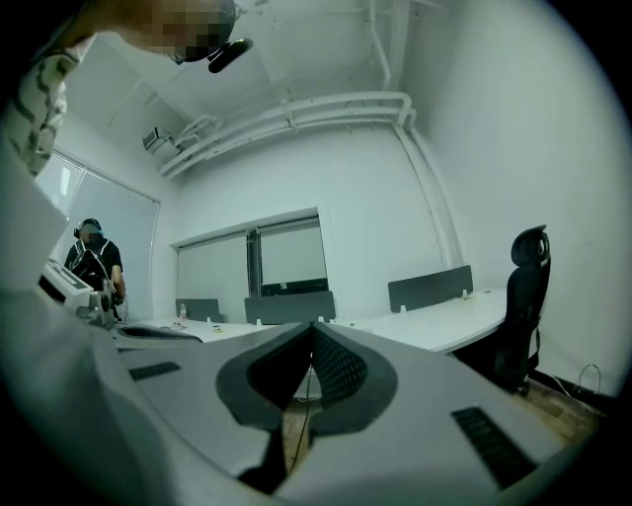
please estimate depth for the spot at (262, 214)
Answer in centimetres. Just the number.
143.2

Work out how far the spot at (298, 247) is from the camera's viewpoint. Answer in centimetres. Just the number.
150.2

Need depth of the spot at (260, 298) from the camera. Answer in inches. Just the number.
47.3

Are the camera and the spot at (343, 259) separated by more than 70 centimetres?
yep

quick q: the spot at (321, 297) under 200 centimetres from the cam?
yep

